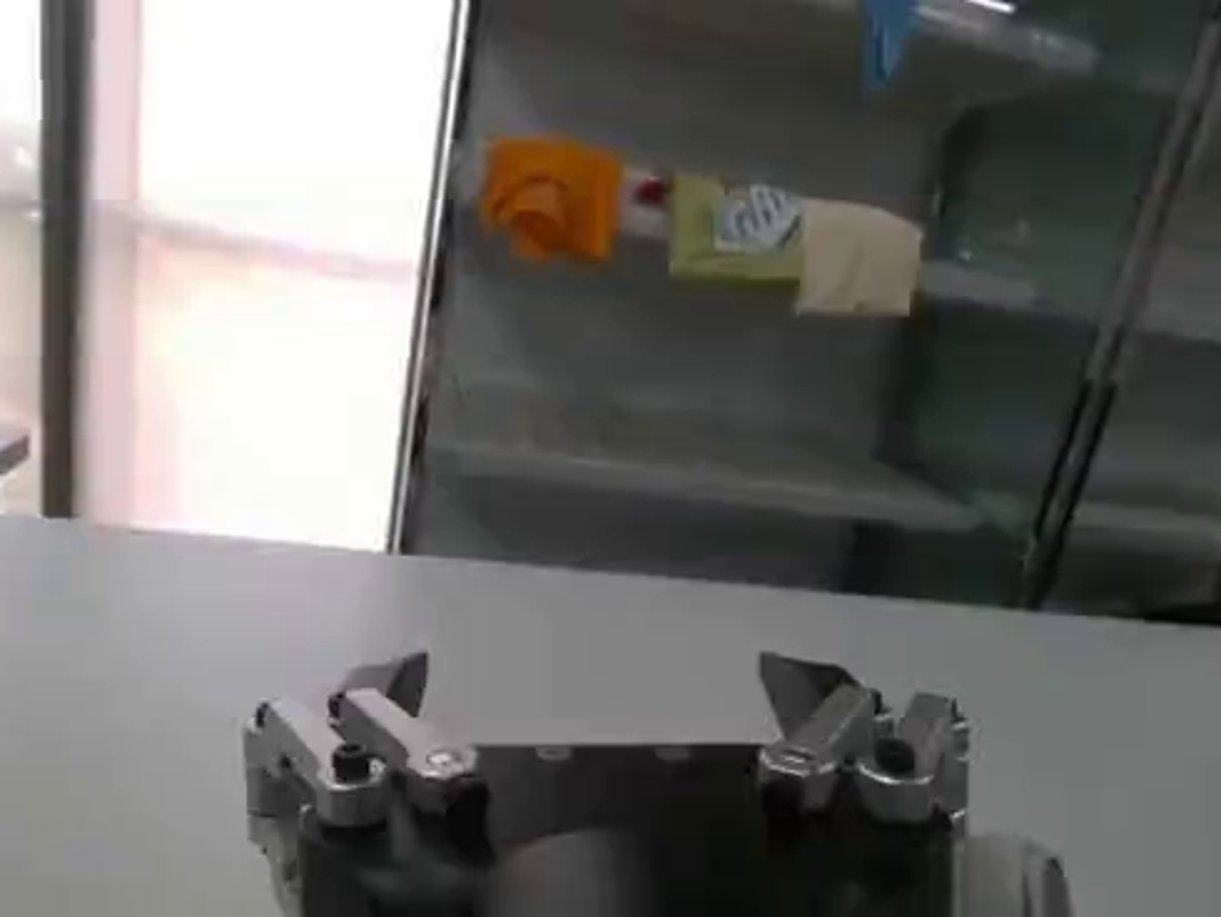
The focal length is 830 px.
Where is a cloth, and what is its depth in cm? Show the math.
Position in the image: (554, 180)
Endpoints: (485, 193), (619, 207)
Span in pixels = √((619 − 485)² + (207 − 193)²) = 135 px
Real span ≈ 18.0 cm
Distance from the camera = focal length × real span / span in pixels = 830 × 18.0 / 135 = 110.7 cm
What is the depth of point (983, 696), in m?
0.571
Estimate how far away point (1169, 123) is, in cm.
109.7
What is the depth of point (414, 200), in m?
1.604
